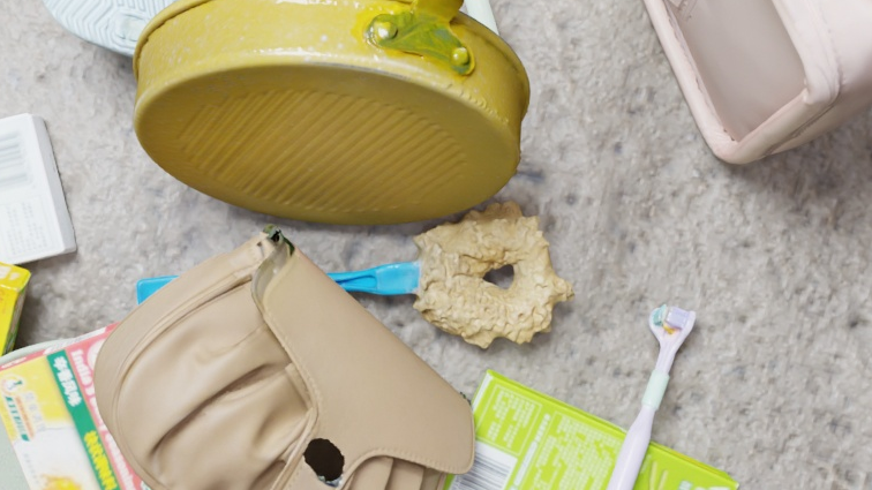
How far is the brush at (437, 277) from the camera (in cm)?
61.5
